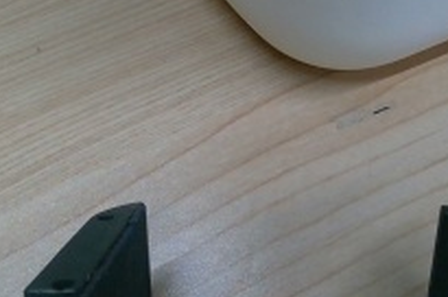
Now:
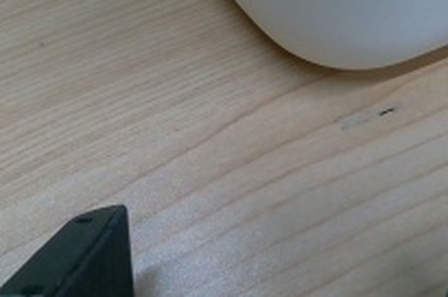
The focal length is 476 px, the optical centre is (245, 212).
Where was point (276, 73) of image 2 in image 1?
[271, 74]
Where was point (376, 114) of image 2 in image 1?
[371, 113]
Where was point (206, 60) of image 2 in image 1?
[202, 62]
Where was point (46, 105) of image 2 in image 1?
[45, 110]
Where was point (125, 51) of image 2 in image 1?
[122, 55]
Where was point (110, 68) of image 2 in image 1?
[107, 72]
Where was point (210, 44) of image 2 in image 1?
[206, 47]
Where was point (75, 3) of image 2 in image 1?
[71, 9]
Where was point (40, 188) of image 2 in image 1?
[40, 191]
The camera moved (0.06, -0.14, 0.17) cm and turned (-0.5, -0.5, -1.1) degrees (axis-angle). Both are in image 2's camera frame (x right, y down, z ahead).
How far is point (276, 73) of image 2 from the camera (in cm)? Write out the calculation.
Match in image 1: (271, 74)
Lens distortion: small
Corrected for the turn = (271, 74) rotated by (0.5, 0.5, 1.1) degrees = (278, 70)
Parallax in y = 70 - 73 = -3 px, too small to triangulate
Depth by eye ≈ 13.9 cm
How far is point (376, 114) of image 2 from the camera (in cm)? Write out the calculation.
Match in image 1: (371, 113)
Lens distortion: small
Corrected for the turn = (371, 113) rotated by (0.5, 0.5, 1.1) degrees = (378, 111)
Parallax in y = 111 - 114 = -3 px, too small to triangulate
Depth by eye ≈ 13.3 cm
